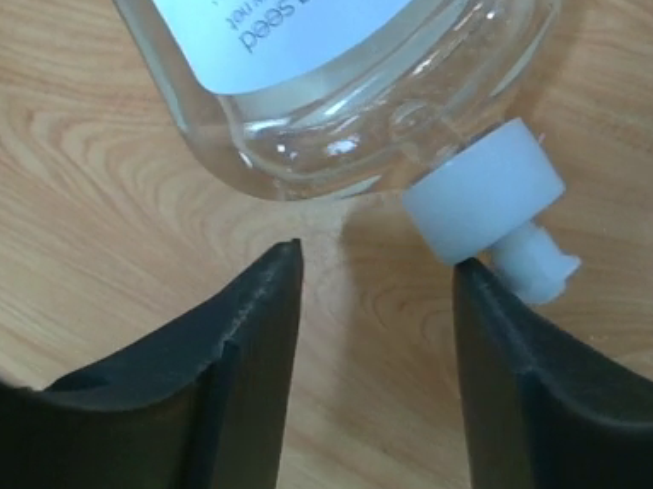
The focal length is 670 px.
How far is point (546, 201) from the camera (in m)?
0.139
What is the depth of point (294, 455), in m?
0.183
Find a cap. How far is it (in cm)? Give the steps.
Location: (479, 201)
Edges: (457, 153), (553, 298)
Span in pixels = √((553 - 457)² + (298 - 153)²) = 174 px
Real span ≈ 3.7 cm
Depth = focal length × real span / span in pixels = 670 × 3.7 / 174 = 14.2 cm
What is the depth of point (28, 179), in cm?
19.5
